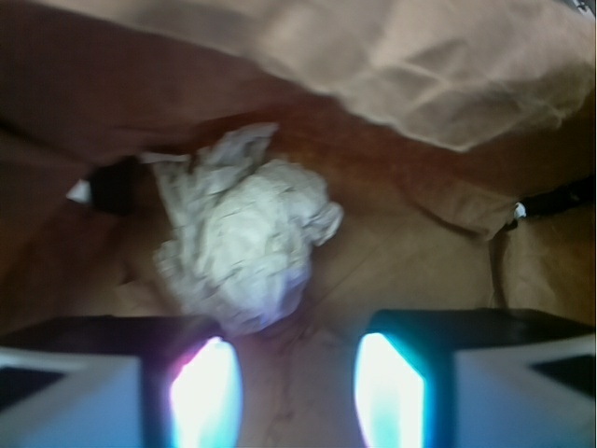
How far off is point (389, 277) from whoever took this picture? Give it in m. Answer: 0.124 m
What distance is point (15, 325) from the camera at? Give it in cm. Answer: 9.3 cm
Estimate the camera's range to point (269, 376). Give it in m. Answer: 0.113 m
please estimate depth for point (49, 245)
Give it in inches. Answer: 4.1 in
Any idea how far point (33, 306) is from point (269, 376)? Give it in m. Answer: 0.087 m
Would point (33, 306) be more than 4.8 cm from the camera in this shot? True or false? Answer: true
